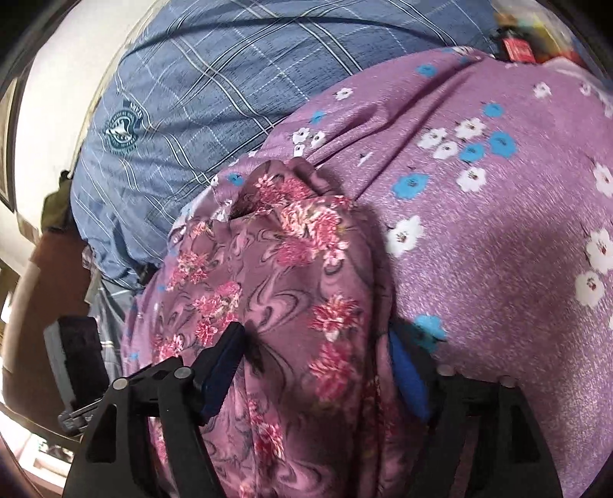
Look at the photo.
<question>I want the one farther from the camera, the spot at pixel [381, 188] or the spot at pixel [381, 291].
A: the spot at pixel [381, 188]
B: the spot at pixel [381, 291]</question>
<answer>A</answer>
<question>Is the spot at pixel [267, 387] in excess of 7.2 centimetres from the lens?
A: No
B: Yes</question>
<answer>B</answer>
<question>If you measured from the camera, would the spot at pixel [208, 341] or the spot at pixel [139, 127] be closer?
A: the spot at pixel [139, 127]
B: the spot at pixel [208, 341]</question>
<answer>B</answer>
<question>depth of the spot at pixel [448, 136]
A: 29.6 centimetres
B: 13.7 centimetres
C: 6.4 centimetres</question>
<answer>B</answer>
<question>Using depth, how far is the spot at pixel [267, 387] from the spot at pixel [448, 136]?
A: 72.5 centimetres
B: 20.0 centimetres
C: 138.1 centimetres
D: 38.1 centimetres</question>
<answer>B</answer>
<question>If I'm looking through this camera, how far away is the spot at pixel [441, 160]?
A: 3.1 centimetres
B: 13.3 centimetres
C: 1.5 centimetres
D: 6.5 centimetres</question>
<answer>B</answer>
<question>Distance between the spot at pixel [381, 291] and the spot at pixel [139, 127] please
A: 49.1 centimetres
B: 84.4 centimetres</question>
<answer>A</answer>
